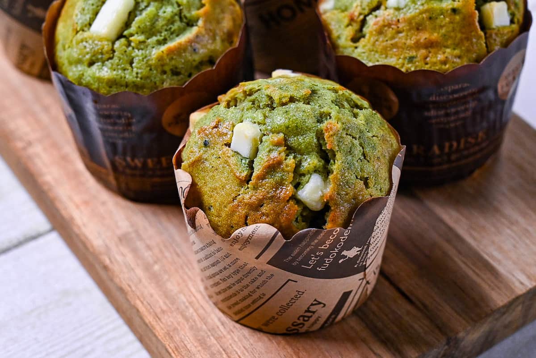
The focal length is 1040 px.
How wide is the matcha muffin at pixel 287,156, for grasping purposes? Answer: Roughly 6.6 centimeters
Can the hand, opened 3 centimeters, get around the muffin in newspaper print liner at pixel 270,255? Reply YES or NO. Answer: NO
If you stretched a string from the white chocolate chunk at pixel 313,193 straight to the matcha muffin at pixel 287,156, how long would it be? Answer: Roughly 1.4 centimeters
